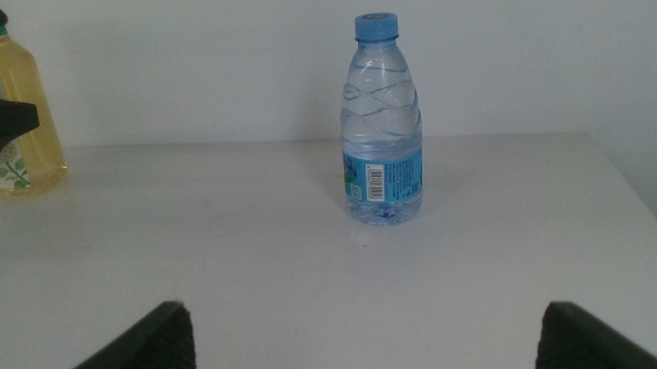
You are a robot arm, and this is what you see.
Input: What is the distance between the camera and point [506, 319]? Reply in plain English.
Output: Estimated at 37.5 centimeters.
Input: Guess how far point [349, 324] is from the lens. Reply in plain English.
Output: It's roughly 38.2 centimeters from the lens.
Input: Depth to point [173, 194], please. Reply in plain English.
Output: Roughly 56.4 centimeters from the viewpoint.
